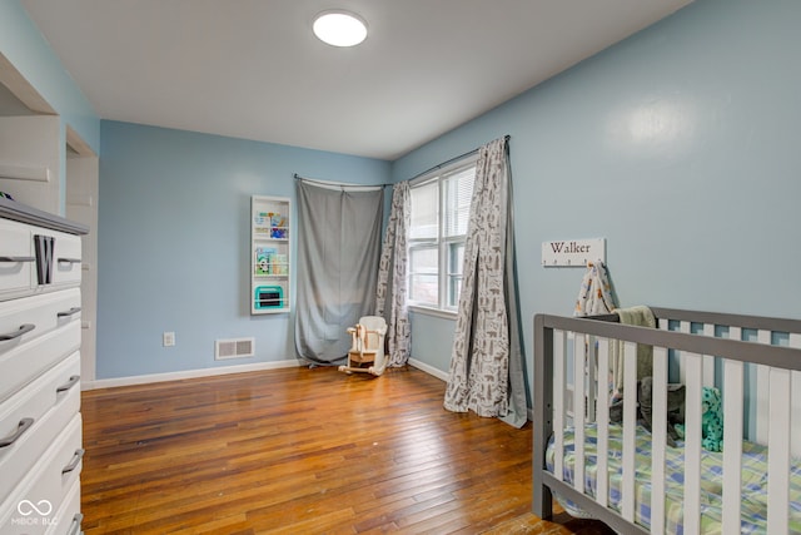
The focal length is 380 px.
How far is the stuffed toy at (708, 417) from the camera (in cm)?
155.6
